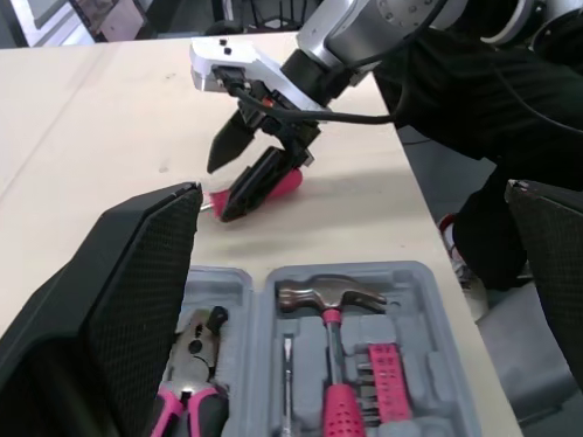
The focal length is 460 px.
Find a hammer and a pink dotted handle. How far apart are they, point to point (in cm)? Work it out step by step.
Hammer: at (325, 293), depth ≈ 32.2 cm
Pink dotted handle: at (342, 418), depth ≈ 24.8 cm
Offset across the image ≈ 4.7 cm
Depth offset = 32.2 - 24.8 = 7.4 cm
Distance = √(offset across the image² + depth offset²) = √(4.7² + 7.4²) = 8.8 cm
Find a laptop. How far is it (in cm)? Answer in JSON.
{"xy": [104, 1], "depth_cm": 110.1}
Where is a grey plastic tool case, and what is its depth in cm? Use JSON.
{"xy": [416, 325], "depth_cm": 30.5}
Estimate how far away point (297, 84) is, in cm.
35.5
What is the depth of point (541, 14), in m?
0.346
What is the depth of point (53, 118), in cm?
56.6
